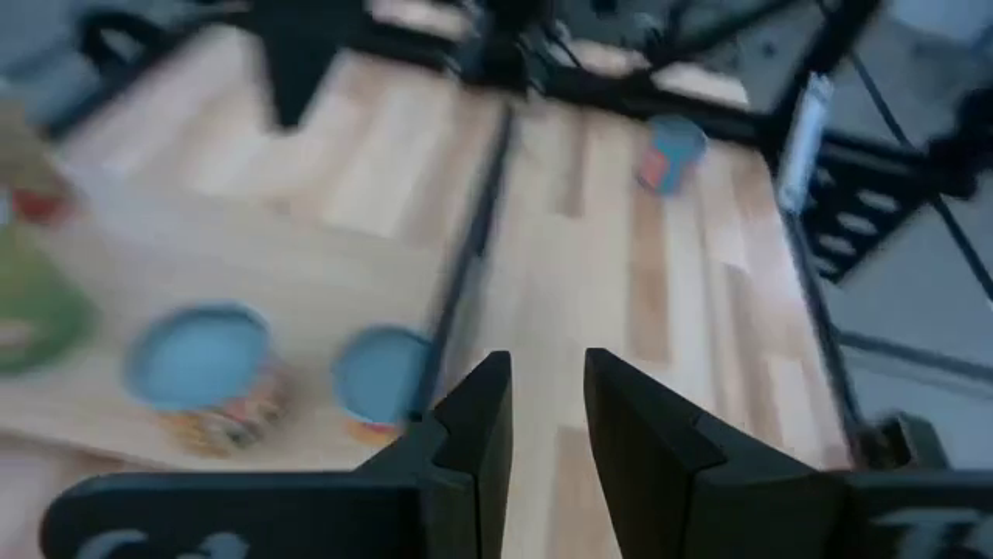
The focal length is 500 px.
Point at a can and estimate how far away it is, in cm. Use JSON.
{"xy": [208, 374], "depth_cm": 24.7}
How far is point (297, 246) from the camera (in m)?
0.374
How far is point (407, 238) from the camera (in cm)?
45.6
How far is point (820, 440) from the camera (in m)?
0.393
